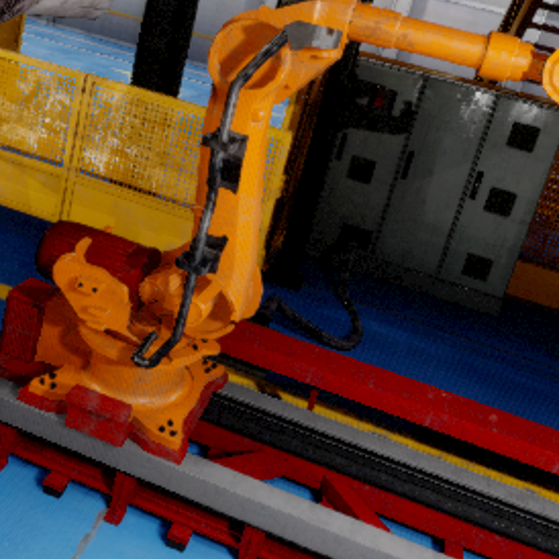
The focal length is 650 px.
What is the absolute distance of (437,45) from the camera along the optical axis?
261 centimetres

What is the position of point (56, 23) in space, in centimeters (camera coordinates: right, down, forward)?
(-812, -931, 2202)

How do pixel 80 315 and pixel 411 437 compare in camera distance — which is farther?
pixel 411 437

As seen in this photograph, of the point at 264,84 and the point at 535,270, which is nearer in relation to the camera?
the point at 264,84

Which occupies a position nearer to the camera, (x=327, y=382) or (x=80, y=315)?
(x=80, y=315)

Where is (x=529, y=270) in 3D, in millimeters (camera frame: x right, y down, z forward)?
(2764, -170, 7537)

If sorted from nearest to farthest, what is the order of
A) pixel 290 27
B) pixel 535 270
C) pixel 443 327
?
pixel 290 27 → pixel 443 327 → pixel 535 270

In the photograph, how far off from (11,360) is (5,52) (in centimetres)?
360

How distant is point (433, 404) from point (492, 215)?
341 cm

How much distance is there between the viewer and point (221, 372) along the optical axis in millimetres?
3796

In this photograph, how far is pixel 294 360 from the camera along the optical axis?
12.7 ft

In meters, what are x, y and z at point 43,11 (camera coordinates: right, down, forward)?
(-0.84, -0.96, 2.16)

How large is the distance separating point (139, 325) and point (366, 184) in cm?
405

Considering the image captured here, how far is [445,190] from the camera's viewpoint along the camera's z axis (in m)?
6.70

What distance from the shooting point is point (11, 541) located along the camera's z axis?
120 inches

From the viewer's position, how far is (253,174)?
268cm

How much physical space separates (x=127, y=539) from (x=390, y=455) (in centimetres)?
140

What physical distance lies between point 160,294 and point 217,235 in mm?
447

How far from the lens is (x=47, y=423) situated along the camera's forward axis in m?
3.23

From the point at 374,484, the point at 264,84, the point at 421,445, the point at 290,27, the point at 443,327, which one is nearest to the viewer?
the point at 290,27

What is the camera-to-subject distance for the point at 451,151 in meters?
6.55

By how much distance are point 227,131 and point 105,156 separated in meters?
3.76

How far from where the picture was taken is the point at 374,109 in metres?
6.52
